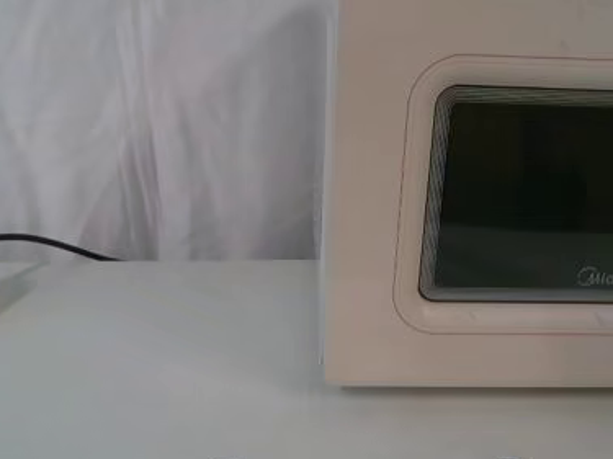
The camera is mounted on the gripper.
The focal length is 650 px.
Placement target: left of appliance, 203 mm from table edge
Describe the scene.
A pale microwave with a dark window stands on a white surface, partly cut off by the right edge of the picture. Behind it hangs a wrinkled, whitish curtain. A black cable runs in from the left, and the rest of the surface in view is empty.
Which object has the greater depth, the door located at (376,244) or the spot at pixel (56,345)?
I think the spot at pixel (56,345).
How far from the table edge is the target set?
203 mm
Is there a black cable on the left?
Yes, a black cable comes in from the left edge.
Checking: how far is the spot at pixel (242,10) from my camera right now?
About 0.619 m from the camera.
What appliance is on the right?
Microwave
